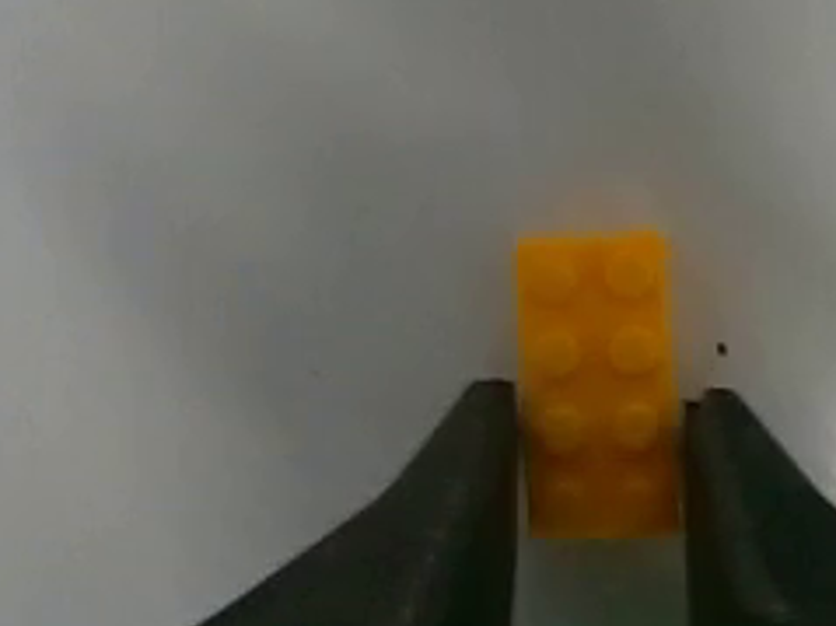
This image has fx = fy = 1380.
length the small orange plastic brick please
Answer: Roughly 3.1 cm
What's the grasp width for the small orange plastic brick?
Answer: Roughly 1.6 cm
Need depth of the small orange plastic brick from the camera.
Answer: Roughly 14.3 cm
